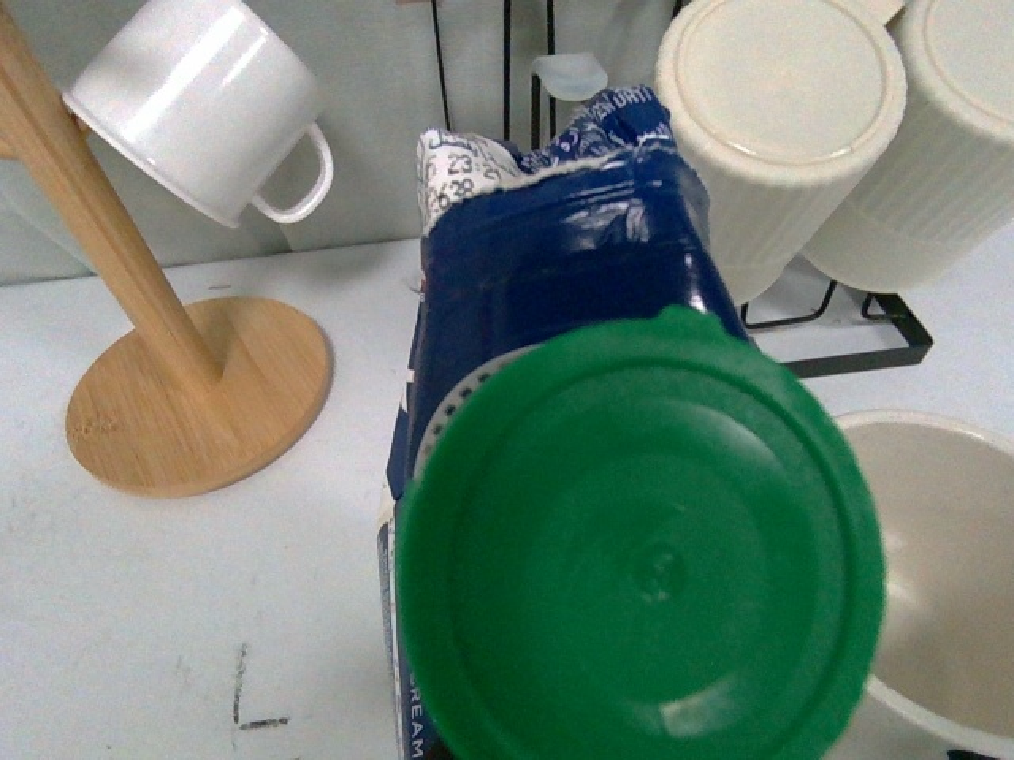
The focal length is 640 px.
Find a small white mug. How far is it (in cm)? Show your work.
Location: (198, 95)
Endpoints: (159, 184), (284, 43)
Size in the image = √((284 − 159)² + (184 − 43)²) = 188 px
Real size ≈ 6.9 cm
Depth = focal length × real size ÷ size in the image = 640 × 6.9 ÷ 188 = 23.5 cm
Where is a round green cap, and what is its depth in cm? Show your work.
Location: (634, 547)
Endpoints: (398, 533), (878, 533)
Size in the image = 878 − 398 = 480 px
Real size ≈ 4.3 cm
Depth = focal length × real size ÷ size in the image = 640 × 4.3 ÷ 480 = 5.7 cm
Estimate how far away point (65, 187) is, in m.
0.227
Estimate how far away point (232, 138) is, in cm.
23.3
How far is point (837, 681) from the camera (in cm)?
5.5
